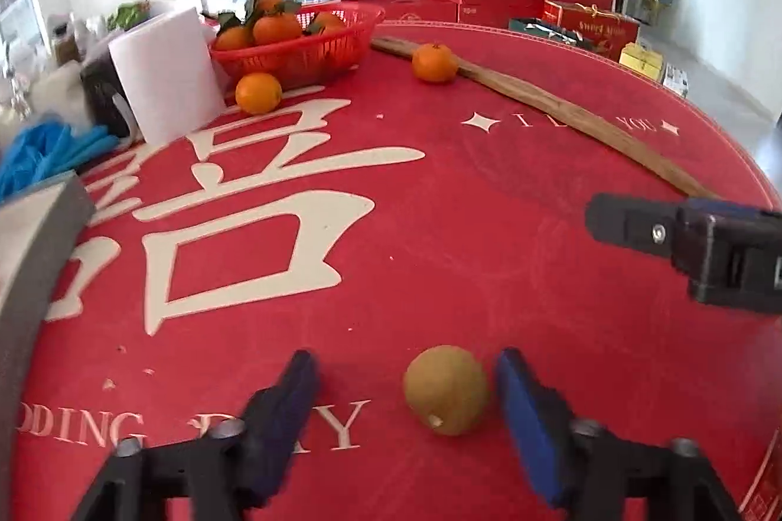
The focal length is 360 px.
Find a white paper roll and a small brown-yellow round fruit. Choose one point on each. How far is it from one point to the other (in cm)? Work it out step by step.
White paper roll: at (164, 75), depth ~ 19.8 cm
Small brown-yellow round fruit: at (446, 398), depth ~ 9.8 cm
Gap across the image ~ 26.1 cm
Depth gap = 19.8 - 9.8 = 10.0 cm
Straight-line distance = sqrt(gap across the image**2 + depth gap**2) = sqrt(26.1**2 + 10.0**2) = 28.0 cm
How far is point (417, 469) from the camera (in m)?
0.104
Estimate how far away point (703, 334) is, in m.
0.127
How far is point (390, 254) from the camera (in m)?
0.159
